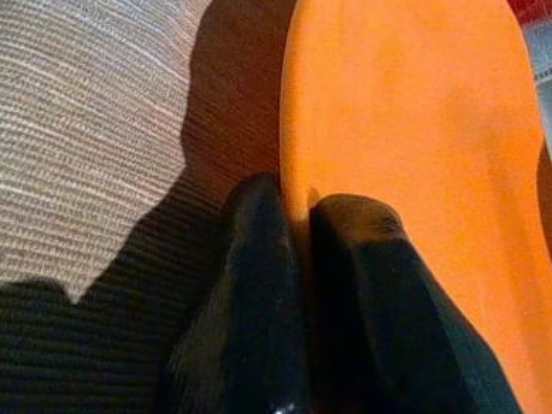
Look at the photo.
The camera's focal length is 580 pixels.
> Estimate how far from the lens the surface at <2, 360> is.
Estimated at 7.4cm.
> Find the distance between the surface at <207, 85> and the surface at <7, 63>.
approx 4.1cm
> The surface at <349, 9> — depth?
Looks like 14.1cm.
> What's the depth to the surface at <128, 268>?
Looks like 9.1cm.
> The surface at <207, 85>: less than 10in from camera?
yep
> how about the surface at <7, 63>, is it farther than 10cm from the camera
nope
